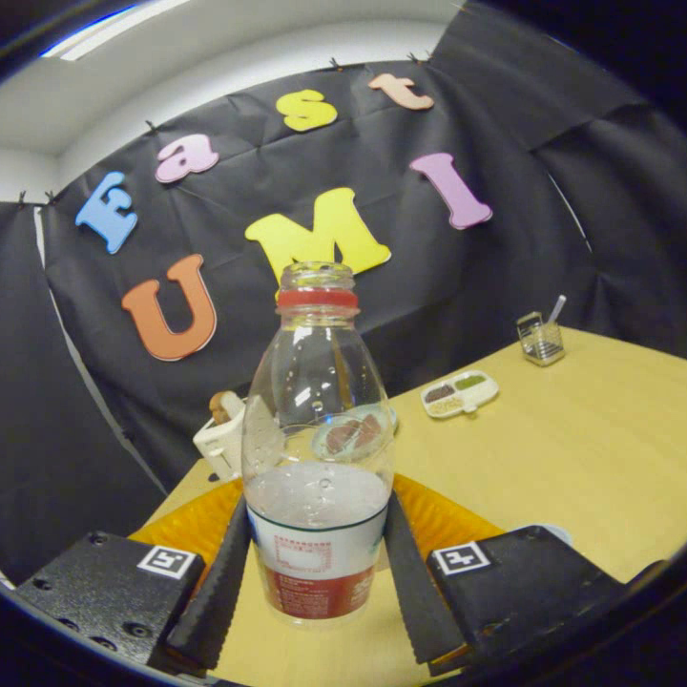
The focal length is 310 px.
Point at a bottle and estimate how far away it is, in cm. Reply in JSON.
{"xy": [319, 418], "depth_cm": 9.7}
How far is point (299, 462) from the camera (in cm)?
9.4
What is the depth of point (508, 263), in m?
0.760
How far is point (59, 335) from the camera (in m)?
0.807
